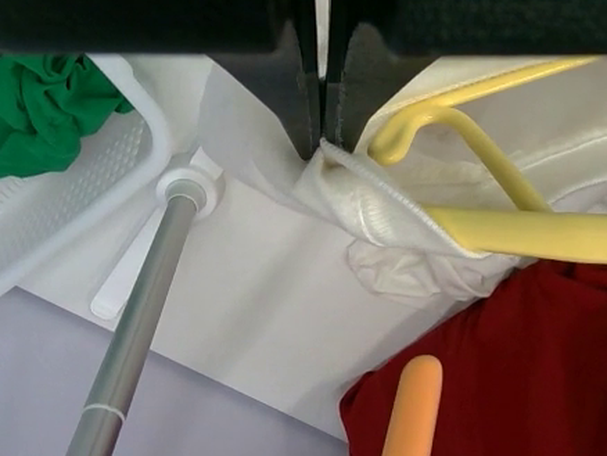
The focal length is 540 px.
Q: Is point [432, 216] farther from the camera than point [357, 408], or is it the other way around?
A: That would be point [357, 408].
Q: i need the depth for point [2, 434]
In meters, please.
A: Depth: 0.478 metres.
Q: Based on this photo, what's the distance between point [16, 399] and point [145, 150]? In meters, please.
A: ~0.289 metres
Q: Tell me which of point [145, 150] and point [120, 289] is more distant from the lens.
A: The more distant is point [120, 289].
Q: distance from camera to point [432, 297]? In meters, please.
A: Its depth is about 0.550 metres.
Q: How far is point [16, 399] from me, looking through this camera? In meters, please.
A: It's 0.505 metres away.
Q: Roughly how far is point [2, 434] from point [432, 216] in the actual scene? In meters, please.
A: My estimate is 0.497 metres.
